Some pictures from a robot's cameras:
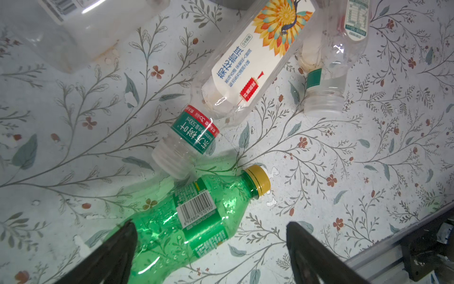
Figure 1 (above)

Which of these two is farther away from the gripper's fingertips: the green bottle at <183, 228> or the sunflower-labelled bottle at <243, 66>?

sunflower-labelled bottle

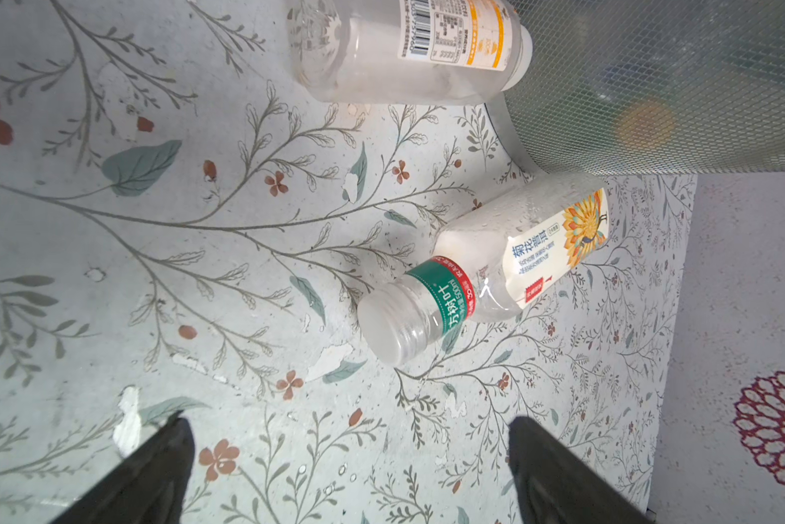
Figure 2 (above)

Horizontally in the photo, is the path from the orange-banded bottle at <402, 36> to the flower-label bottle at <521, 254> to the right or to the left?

right

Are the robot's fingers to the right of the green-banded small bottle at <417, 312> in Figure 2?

no

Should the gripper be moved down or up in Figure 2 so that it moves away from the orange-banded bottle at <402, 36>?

down

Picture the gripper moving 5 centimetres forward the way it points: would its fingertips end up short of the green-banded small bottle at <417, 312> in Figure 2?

yes

